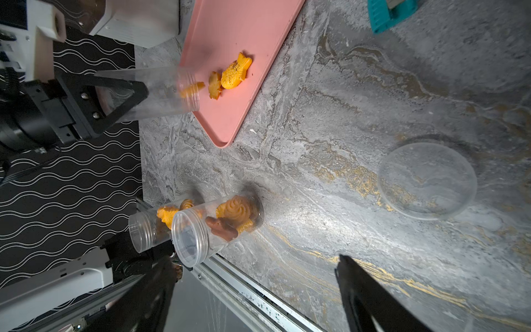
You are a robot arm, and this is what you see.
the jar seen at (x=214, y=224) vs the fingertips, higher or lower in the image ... higher
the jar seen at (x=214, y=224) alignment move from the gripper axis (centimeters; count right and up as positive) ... [-5.7, -8.5]
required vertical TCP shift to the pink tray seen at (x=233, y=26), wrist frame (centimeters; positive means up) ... 13.7
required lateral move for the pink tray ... left
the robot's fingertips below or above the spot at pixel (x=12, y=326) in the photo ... above
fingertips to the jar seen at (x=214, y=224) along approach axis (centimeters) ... 11.8
